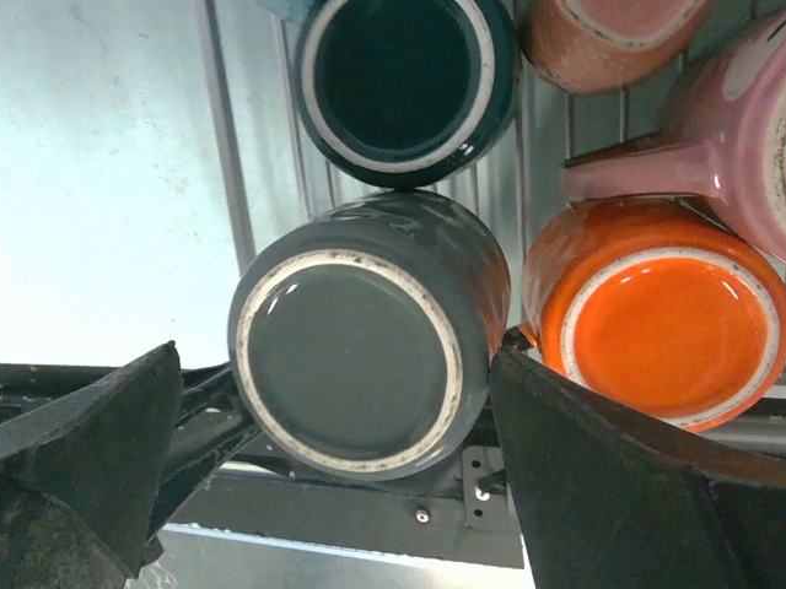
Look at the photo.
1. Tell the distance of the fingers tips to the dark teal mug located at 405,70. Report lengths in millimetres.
105 mm
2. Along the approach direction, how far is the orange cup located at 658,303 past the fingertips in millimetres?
32 mm
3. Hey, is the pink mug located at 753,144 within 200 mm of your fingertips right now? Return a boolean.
true
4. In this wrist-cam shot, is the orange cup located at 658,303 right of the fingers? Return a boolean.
true
